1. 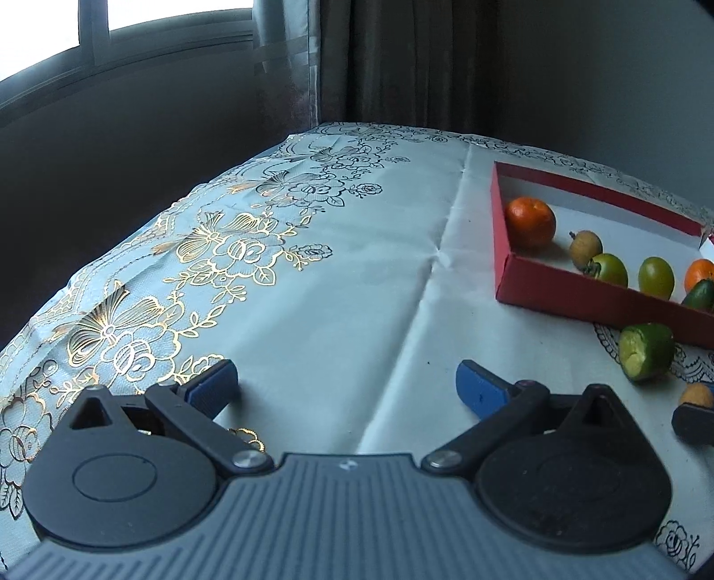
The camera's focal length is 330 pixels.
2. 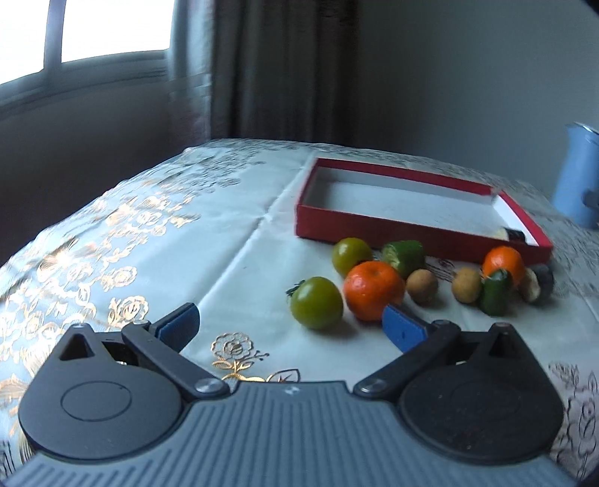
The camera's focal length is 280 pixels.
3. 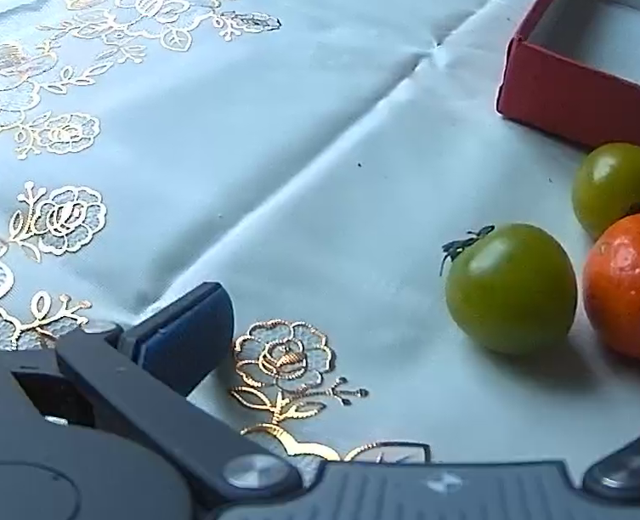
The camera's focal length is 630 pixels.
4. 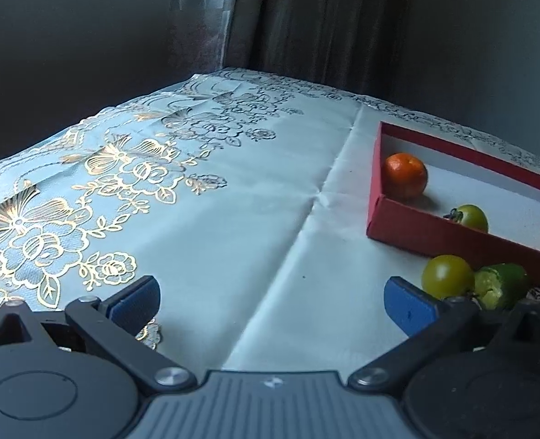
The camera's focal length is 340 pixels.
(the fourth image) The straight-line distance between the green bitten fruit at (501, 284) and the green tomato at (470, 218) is 6.3 cm.
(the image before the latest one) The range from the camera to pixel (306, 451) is 14.0 cm.
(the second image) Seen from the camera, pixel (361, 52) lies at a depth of 111.7 cm.
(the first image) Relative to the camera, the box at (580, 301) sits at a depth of 16.5 cm.
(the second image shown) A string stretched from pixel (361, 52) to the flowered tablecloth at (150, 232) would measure 132.9 cm.
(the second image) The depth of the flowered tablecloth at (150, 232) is 27.7 cm.
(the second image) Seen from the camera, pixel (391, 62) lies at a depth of 106.3 cm.
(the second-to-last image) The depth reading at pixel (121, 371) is 9.1 cm.
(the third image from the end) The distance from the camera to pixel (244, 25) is 62.5 cm.
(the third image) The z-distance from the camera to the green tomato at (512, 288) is 15.1 cm.
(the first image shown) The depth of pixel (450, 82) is 80.5 cm.
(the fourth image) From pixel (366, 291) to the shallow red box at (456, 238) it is 7.9 cm.
